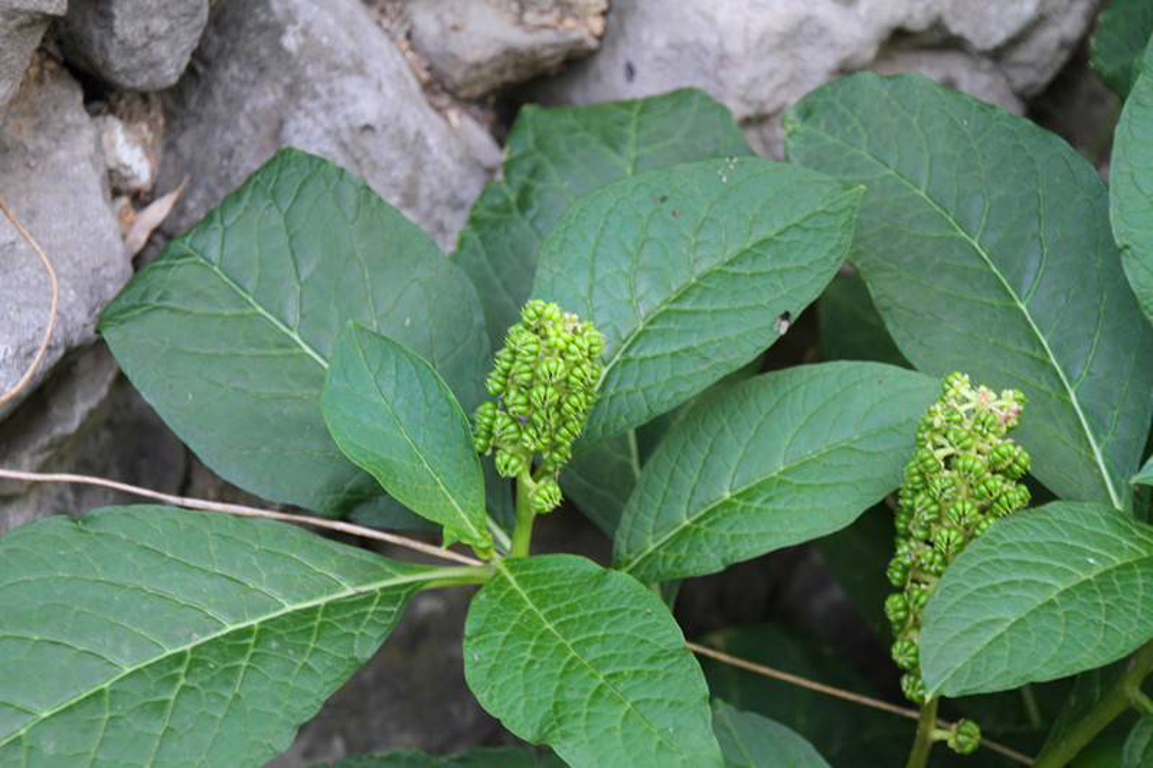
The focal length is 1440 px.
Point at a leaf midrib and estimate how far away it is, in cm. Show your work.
Pixel: (1011, 294)
Endpoints: (817, 130), (1120, 507)
Apparent size = √((1120 - 817)² + (507 - 130)²) = 484 px
Real size ≈ 17.3 cm
Distance from the camera = focal length × real size / apparent size = 1440 × 17.3 / 484 = 51.5 cm
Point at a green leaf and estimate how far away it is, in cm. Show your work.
Pixel: (287, 323)
Endpoints: (157, 409), (425, 237)
Apparent size = √((425 - 157)² + (409 - 237)²) = 318 px
Real size ≈ 11.5 cm
Distance from the camera = focal length × real size / apparent size = 1440 × 11.5 / 318 = 52.1 cm
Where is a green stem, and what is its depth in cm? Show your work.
Pixel: (522, 516)
Endpoints: (519, 556), (526, 470)
Apparent size = √((526 - 519)² + (556 - 470)²) = 86 px
Real size ≈ 3.0 cm
Distance from the camera = focal length × real size / apparent size = 1440 × 3.0 / 86 = 50.2 cm
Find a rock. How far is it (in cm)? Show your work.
Pixel: (126, 156)
Endpoints: (104, 115), (143, 190)
Apparent size = √((143 - 104)² + (190 - 115)²) = 85 px
Real size ≈ 3.3 cm
Distance from the camera = focal length × real size / apparent size = 1440 × 3.3 / 85 = 55.9 cm
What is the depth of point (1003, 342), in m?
0.522
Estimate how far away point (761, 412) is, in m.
0.502
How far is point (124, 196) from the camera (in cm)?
55.8
